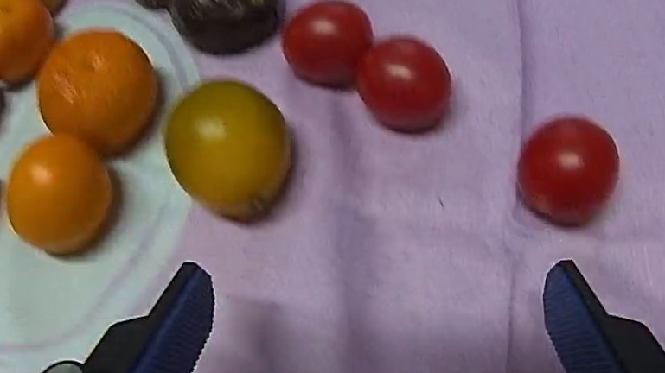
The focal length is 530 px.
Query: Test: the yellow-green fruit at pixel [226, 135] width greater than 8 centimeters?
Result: no
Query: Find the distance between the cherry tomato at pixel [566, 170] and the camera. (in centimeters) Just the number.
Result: 13.7
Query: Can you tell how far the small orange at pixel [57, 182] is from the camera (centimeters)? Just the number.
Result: 13.7
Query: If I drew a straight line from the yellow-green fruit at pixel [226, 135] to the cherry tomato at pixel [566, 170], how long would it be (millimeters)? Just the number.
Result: 92
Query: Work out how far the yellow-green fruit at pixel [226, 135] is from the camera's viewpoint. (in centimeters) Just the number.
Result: 13.9
